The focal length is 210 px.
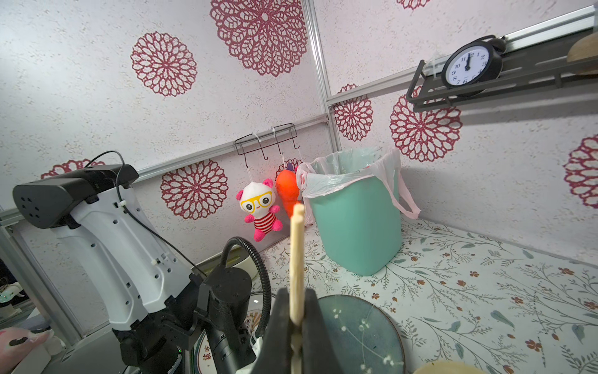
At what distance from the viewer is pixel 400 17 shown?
572 millimetres

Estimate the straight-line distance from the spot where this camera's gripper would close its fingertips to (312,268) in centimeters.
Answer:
54.5

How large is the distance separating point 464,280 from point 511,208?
0.742 ft

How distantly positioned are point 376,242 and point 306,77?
66.4cm

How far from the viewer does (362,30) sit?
67.6cm

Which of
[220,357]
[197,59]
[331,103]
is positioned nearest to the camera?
[220,357]

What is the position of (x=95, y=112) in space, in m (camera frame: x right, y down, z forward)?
(-0.553, -0.180, 0.571)

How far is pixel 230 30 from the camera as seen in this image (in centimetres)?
70.5

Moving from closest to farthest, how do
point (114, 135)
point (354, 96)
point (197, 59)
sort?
point (114, 135), point (197, 59), point (354, 96)

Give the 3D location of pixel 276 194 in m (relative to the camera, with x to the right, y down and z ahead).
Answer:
(-0.078, 0.039, 0.800)

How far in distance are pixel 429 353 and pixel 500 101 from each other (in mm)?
509

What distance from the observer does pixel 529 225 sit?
0.49 meters

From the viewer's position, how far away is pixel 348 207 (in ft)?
1.50

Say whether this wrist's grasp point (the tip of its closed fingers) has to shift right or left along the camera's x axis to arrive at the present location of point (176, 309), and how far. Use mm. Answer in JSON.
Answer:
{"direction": "left", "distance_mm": 180}

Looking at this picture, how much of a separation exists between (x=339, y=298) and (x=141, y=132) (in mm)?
693

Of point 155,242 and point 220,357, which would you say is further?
point 155,242

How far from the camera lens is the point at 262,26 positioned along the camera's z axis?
0.75 meters

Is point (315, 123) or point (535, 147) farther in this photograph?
point (315, 123)

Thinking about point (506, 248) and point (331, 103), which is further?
point (331, 103)

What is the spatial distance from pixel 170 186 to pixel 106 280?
1.233ft

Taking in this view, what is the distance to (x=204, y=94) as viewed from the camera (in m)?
0.69

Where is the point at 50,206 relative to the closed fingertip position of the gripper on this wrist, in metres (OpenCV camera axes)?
(-0.334, -0.021, 0.186)

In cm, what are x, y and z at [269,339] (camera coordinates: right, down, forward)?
(-0.9, 4.7, 6.7)

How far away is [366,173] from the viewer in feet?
1.43

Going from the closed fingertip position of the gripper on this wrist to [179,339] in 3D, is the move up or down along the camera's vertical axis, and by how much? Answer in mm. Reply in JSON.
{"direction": "down", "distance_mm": 166}

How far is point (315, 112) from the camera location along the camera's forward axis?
2.945ft

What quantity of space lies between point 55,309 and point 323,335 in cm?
86.7
